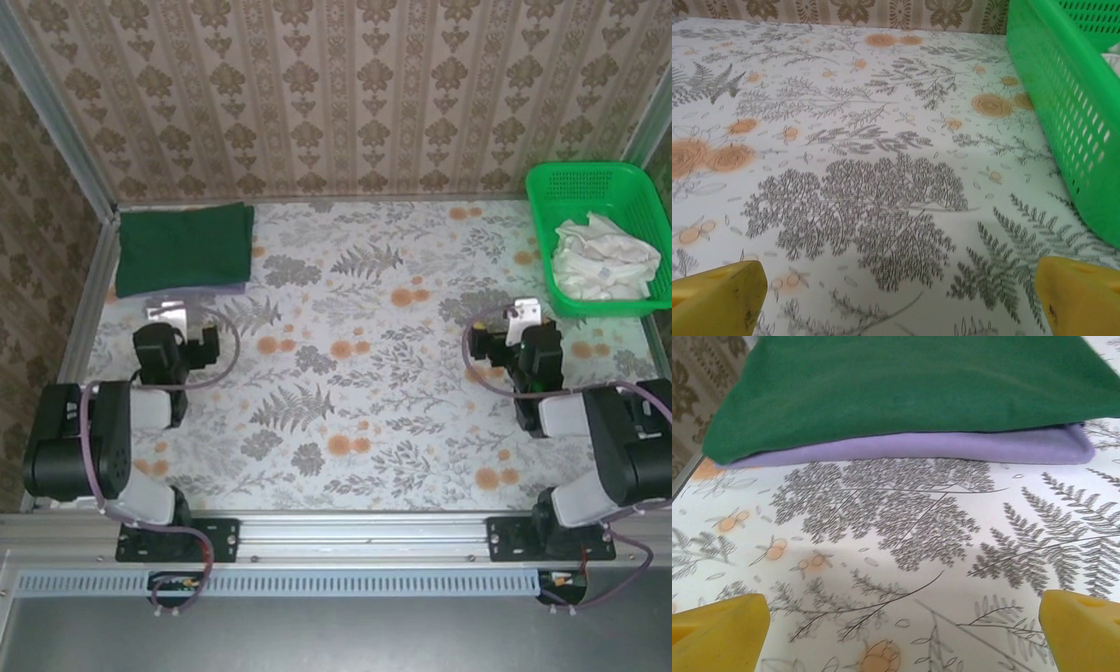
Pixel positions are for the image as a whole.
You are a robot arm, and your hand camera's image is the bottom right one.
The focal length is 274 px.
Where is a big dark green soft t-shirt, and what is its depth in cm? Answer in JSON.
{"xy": [896, 385], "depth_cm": 17.3}
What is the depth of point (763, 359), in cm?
24.3
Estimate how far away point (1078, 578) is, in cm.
14.1
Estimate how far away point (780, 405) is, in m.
0.196
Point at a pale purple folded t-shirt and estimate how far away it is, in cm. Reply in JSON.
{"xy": [952, 446], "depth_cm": 18.2}
